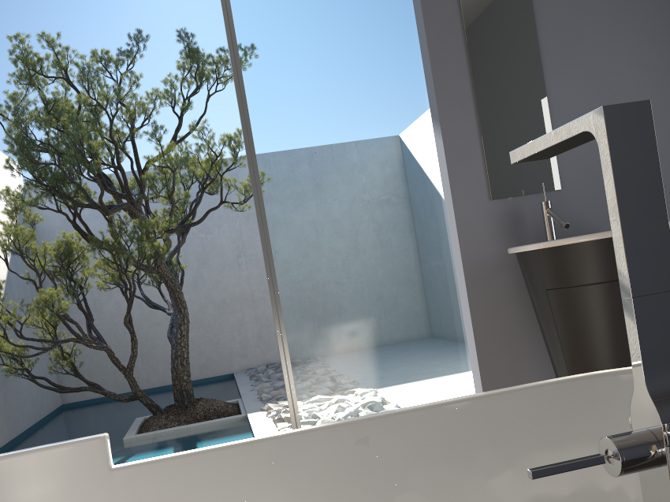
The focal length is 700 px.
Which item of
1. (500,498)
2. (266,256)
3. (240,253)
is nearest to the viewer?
(500,498)

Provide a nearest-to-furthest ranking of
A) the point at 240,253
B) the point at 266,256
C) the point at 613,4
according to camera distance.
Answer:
the point at 266,256 < the point at 613,4 < the point at 240,253

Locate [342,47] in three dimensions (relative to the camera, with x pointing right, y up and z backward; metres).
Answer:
(0.03, 0.95, -3.36)

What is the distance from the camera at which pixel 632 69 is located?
137 inches

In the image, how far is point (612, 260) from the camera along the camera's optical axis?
8.72ft

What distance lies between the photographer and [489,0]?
3.37 metres

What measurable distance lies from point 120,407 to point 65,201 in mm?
3276

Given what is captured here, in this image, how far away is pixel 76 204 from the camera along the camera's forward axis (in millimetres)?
5266

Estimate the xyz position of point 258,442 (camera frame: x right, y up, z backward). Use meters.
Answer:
(-0.17, -0.42, -1.51)

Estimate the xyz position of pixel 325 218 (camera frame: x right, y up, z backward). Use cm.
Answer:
(-4, 15, -328)

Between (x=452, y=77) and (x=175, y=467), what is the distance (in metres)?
2.41

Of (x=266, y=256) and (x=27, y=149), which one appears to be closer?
(x=266, y=256)

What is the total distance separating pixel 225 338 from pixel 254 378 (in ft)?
4.56

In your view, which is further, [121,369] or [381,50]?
[121,369]

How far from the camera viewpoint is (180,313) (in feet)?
19.7

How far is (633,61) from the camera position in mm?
3492

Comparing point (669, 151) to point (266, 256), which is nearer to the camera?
point (266, 256)

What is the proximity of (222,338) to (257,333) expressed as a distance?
0.45m

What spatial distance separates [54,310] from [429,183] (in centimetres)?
317

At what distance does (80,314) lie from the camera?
28.3 feet

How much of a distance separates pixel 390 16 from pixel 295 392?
72.3 inches

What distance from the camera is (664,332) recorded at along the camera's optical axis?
710 millimetres

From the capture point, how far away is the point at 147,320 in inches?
345
